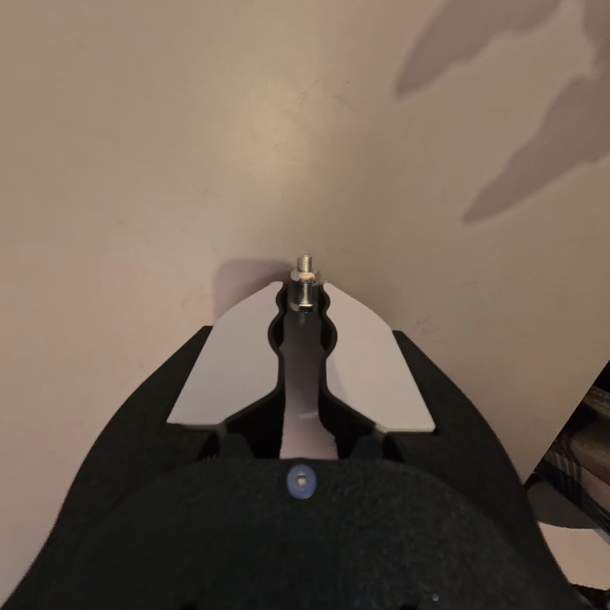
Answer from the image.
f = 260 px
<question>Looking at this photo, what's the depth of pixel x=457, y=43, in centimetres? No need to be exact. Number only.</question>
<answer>12</answer>
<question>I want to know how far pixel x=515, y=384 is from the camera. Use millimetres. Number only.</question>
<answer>193</answer>
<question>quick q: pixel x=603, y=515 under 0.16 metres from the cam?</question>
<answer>Nope.</answer>
